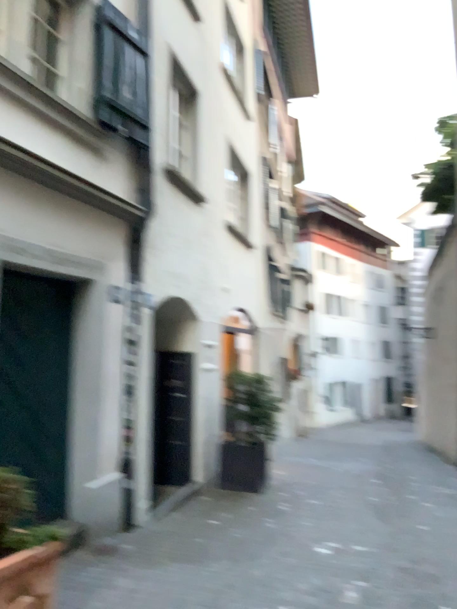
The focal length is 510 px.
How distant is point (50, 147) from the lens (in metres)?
3.76

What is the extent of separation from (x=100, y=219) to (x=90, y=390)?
1458 mm

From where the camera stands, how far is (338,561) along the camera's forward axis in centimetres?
394

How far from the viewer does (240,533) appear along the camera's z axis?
4.51 metres

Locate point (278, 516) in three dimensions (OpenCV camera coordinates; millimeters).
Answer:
(493, 2112, 4941)

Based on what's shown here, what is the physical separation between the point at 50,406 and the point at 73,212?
1539 mm

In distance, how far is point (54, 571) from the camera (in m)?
2.63

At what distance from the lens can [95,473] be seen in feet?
14.3

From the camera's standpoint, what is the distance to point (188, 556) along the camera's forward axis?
3.98 meters

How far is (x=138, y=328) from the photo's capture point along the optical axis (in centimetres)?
479

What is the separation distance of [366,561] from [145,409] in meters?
2.27

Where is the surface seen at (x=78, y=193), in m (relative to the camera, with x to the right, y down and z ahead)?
(-1.16, -0.82, 3.99)

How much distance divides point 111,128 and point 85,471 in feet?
9.69

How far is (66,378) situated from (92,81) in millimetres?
2531

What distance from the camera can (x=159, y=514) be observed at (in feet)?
16.1

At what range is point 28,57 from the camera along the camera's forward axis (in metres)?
3.76

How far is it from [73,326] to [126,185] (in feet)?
4.46

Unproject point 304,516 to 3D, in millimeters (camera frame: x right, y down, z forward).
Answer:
(745, 2110, 4938)
